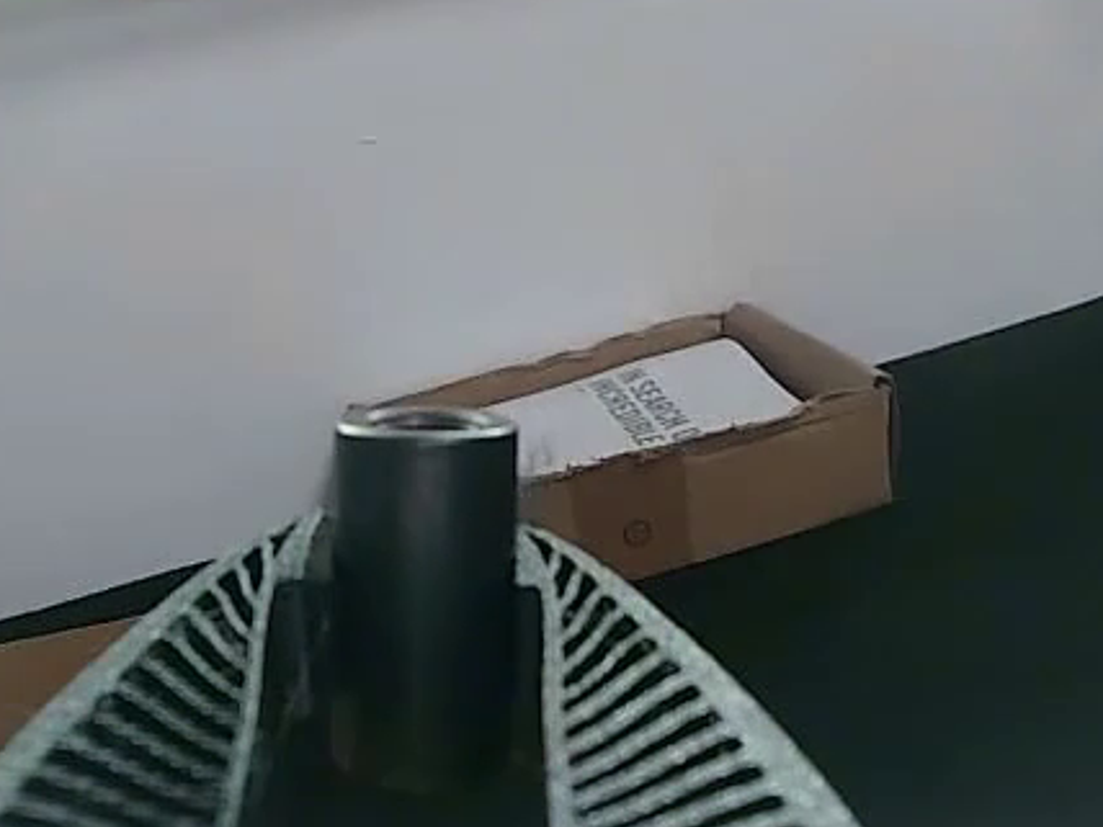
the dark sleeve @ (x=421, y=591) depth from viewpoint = 12.3 cm
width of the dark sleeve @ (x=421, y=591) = 2.0 cm
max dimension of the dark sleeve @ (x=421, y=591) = 4.1 cm
